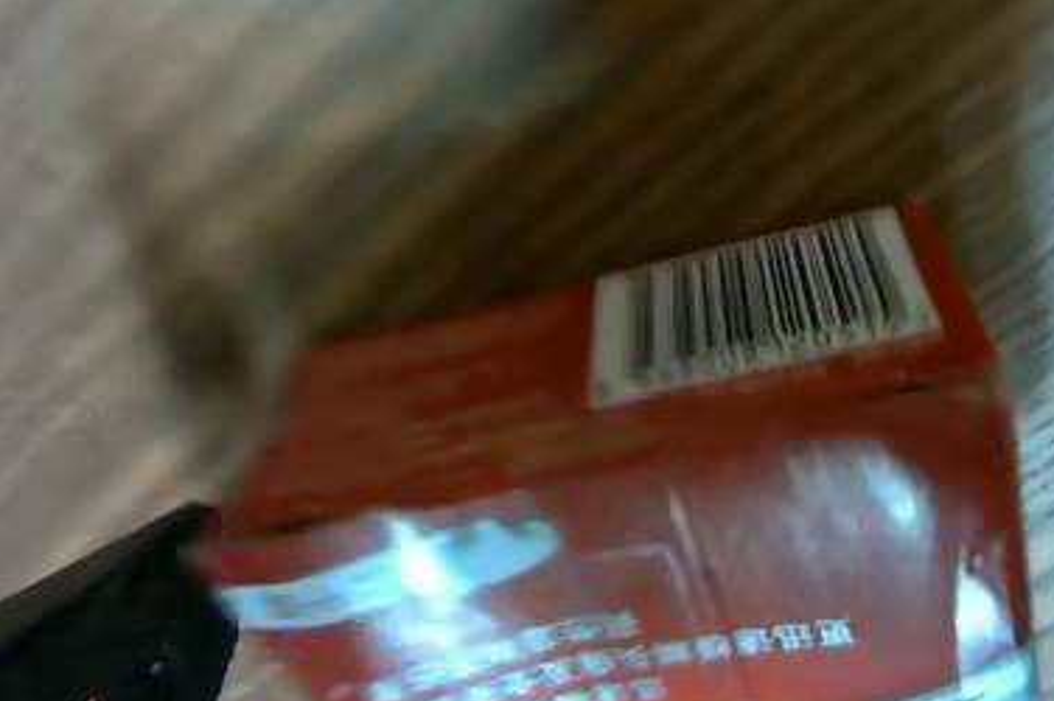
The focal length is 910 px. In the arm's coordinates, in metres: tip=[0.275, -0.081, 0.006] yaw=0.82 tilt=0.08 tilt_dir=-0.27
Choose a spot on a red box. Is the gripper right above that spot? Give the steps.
Red box: pixel (623, 506)
Where the gripper would land: (659, 557)
Gap right in the picture: about -0.004 m
Gap up in the picture: about 0.019 m
Picture right, in the arm's axes = (cos(yaw), sin(yaw)) = (cos(0.82), sin(0.82)) = (0.682, 0.731)
Picture up, in the arm's axes = (-sin(yaw), cos(yaw)) = (-0.731, 0.682)
Move = gap right * picture right + gap up * picture up = -0.004 * (0.682, 0.731) + 0.019 * (-0.731, 0.682) = (-0.017, 0.010) m
Goal = tip + move = (0.275, -0.081) + (-0.017, 0.010) = (0.258, -0.071) m
Distance to move = sqrt((-0.017)^2 + 0.010^2) = 0.01972 m
Lined up (within 0.02 m)? 0.01972 < 0.02, so yes
